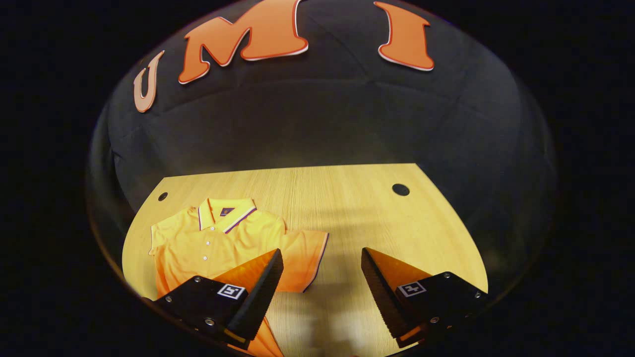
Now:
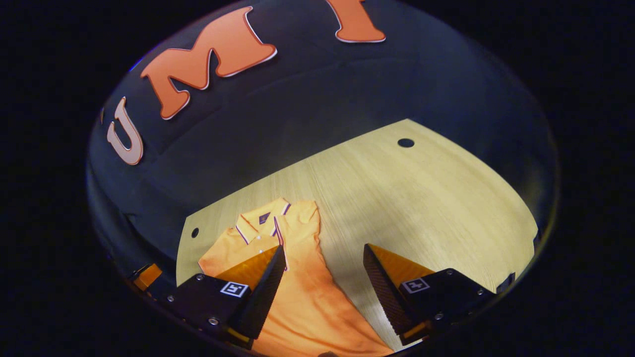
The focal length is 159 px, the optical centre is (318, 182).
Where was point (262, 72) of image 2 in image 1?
[287, 66]
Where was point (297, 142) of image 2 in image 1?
[293, 148]
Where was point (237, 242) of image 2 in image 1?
[192, 223]
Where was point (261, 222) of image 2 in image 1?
[222, 214]
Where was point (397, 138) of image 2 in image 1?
[394, 180]
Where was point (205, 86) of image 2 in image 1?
[226, 63]
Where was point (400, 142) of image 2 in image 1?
[395, 186]
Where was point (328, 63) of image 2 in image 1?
[359, 79]
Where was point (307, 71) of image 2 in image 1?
[334, 80]
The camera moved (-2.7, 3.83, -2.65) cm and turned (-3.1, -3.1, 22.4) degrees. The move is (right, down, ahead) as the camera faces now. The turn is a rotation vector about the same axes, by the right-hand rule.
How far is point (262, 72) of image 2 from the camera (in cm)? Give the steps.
In image 1: (287, 66)
Lens distortion: too large to triangulate
Estimated depth ≈ 26.8 cm
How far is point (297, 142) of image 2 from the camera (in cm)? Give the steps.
In image 1: (293, 148)
Lens distortion: too large to triangulate
Estimated depth ≈ 47.0 cm
